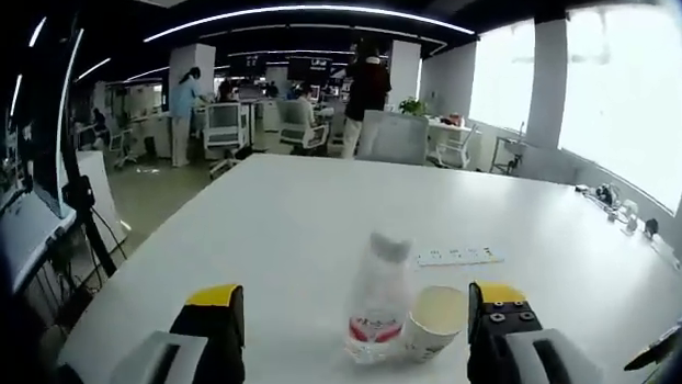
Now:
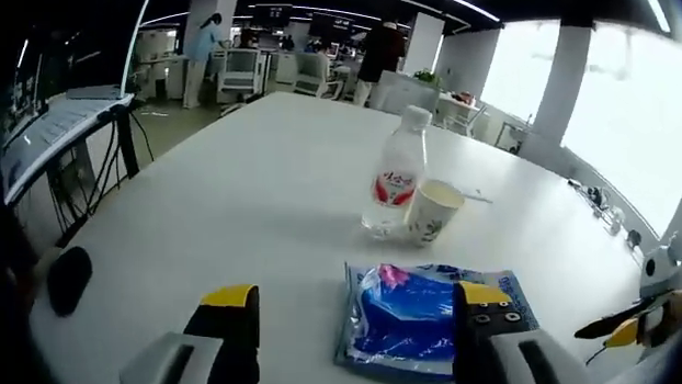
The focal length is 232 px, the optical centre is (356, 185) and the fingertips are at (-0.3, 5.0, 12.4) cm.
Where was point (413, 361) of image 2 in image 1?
out of view
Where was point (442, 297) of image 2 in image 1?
out of view
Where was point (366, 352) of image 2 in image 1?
out of view
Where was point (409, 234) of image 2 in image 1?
[406, 352]
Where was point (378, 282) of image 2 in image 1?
out of view
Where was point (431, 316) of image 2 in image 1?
out of view
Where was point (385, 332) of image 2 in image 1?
out of view
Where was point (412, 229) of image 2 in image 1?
[409, 349]
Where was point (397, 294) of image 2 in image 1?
out of view
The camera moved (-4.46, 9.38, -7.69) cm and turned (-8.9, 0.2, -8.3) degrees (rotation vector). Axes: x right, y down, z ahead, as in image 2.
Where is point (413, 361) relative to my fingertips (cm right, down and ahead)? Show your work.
Match in image 1: out of view, so can't triangulate
Depth ≈ 14.8 cm
Right of the camera ≈ 4.8 cm
Down from the camera ≈ 14.7 cm
Offset = (right, down, depth) - fingertips = (4.8, 14.7, 14.8) - (-0.3, 5.0, 12.4) = (5.1, 9.7, 2.4) cm
Between the fingers? no
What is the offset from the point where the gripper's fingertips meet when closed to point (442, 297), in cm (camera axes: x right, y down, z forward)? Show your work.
Match in image 1: out of view, so can't triangulate
Depth ≈ 20.6 cm
Right of the camera ≈ 8.8 cm
Down from the camera ≈ 11.5 cm
Offset = (right, down, depth) - fingertips = (8.8, 11.5, 20.6) - (-0.3, 5.0, 12.4) = (9.1, 6.5, 8.2) cm
Between the fingers? no
